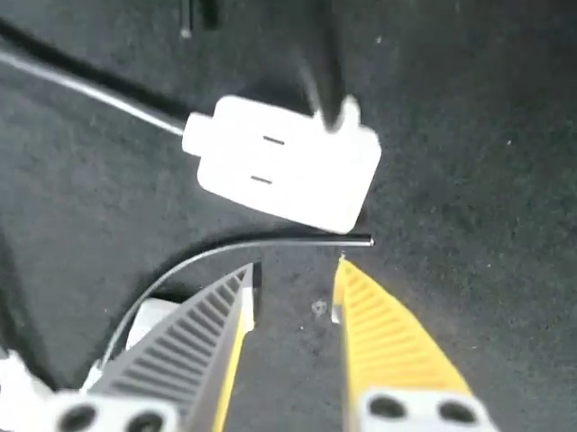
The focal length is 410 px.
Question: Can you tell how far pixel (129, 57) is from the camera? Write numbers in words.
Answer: one hundred twenty-five millimetres

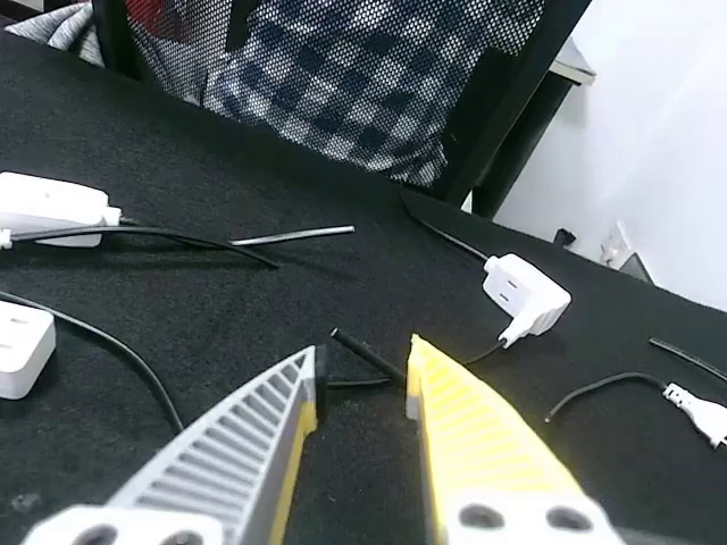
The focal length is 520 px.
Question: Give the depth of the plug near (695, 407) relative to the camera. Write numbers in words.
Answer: three hundred millimetres

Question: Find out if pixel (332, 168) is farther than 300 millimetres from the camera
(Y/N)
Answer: Y

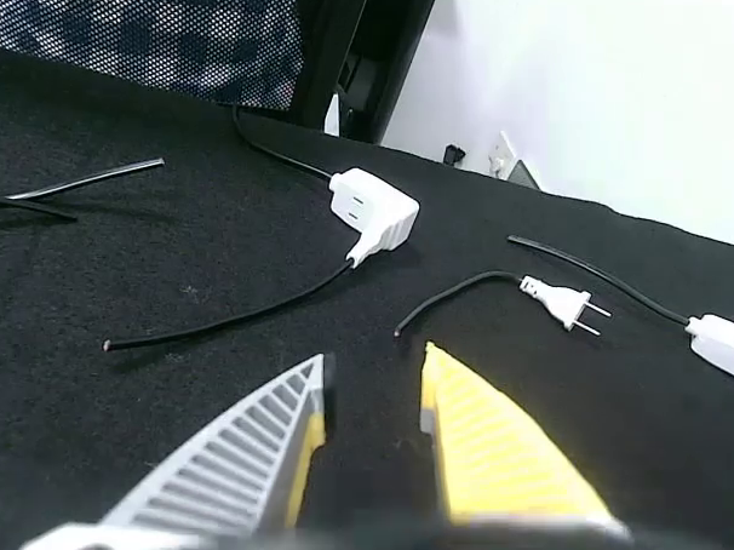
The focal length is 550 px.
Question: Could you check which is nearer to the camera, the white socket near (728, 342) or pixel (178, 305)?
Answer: pixel (178, 305)

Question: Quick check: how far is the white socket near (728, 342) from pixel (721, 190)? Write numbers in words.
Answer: six hundred seventy-two millimetres

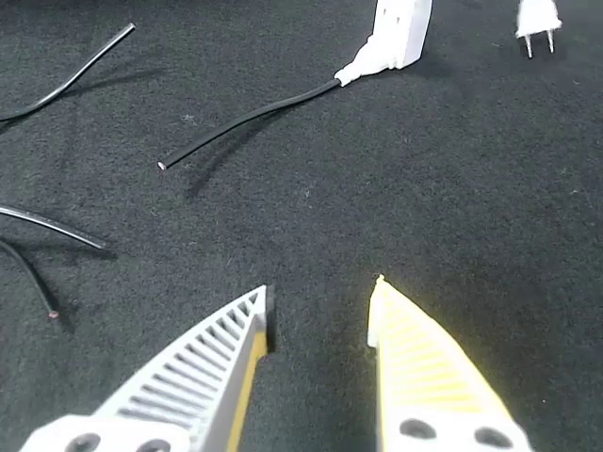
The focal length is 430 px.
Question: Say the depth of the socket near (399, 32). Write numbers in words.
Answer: two hundred sixty-two millimetres

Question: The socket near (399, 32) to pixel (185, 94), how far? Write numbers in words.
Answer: one hundred thirty-eight millimetres

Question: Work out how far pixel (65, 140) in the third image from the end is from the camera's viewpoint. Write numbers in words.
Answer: three hundred fifteen millimetres

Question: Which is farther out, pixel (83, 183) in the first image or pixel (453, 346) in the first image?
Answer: pixel (453, 346) in the first image

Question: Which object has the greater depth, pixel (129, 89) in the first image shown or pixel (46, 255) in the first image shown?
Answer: pixel (46, 255) in the first image shown

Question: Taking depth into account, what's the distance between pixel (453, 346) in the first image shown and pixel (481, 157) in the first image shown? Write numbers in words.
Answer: eighty millimetres

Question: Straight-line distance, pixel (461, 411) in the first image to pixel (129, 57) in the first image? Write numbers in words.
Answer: one hundred twenty-five millimetres

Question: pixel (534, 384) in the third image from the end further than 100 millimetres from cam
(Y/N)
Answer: Y

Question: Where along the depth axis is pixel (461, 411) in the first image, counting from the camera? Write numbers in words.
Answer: seventy-three millimetres

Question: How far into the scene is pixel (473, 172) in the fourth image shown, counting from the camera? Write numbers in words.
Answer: two hundred thirty-three millimetres

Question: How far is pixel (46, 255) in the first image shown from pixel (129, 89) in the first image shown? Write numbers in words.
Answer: seventy millimetres

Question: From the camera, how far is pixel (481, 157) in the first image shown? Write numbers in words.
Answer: one hundred thirty-eight millimetres

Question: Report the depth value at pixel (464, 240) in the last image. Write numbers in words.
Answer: two hundred eleven millimetres

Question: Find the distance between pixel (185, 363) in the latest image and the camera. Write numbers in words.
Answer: ninety-six millimetres

